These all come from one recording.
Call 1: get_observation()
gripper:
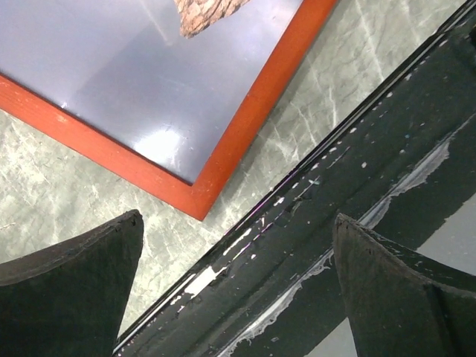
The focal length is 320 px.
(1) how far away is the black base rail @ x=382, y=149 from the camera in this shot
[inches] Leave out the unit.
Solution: 10.2
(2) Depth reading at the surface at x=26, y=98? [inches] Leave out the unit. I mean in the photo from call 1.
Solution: 9.0
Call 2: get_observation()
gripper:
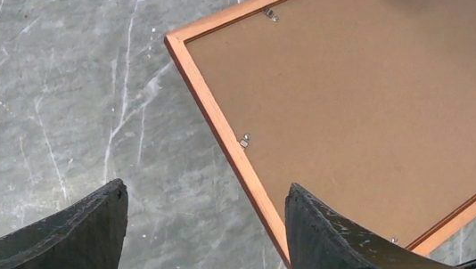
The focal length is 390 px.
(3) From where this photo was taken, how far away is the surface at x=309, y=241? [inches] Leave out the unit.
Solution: 4.2
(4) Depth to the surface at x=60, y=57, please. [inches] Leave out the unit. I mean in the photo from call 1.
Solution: 9.2
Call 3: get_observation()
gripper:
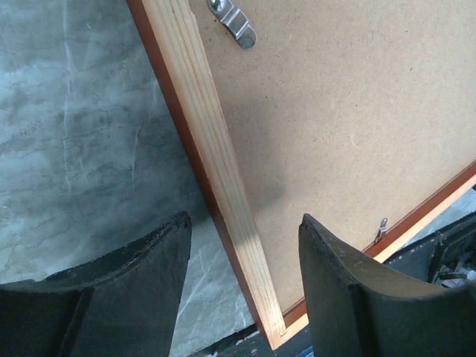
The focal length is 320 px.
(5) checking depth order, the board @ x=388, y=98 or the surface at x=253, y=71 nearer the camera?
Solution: surface at x=253, y=71
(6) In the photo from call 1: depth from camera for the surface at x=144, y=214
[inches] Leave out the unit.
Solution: 10.2
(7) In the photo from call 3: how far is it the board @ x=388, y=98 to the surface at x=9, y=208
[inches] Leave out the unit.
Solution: 7.4
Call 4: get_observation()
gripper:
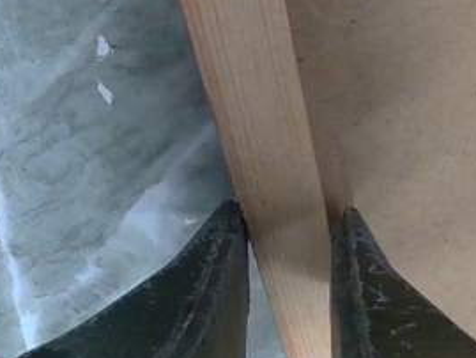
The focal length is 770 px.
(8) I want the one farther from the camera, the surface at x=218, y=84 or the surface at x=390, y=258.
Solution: surface at x=390, y=258
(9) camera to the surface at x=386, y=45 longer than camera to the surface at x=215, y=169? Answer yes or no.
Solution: No
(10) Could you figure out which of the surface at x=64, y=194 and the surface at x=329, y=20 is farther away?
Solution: surface at x=64, y=194
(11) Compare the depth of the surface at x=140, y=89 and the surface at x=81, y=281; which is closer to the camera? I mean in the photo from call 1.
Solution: surface at x=81, y=281
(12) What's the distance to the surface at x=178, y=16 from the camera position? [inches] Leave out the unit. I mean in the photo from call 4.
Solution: 5.0
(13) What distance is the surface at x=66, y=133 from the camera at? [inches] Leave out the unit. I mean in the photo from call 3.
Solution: 4.4
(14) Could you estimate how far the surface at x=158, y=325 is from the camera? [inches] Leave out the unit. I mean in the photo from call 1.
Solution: 10.7
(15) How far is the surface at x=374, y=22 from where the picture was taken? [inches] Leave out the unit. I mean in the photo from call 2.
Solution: 18.4
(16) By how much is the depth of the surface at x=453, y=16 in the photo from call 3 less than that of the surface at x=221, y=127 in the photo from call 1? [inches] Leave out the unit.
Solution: 2.5
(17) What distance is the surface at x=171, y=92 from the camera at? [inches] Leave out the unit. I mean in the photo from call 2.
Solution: 15.5
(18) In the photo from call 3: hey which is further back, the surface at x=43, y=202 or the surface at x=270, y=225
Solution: surface at x=270, y=225
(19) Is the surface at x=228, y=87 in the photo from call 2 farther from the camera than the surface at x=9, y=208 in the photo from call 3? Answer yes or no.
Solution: Yes
